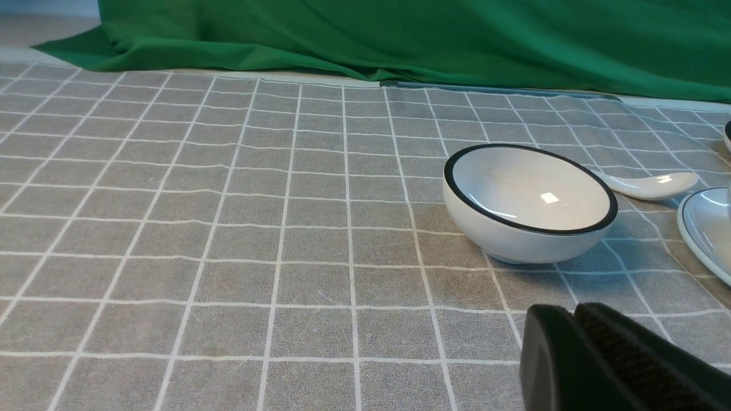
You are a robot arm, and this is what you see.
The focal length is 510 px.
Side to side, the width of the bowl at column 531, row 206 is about 0.11 m.
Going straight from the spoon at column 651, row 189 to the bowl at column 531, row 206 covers 0.13 m.
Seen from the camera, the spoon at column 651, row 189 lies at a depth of 0.43 m.
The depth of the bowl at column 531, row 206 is 0.37 m.
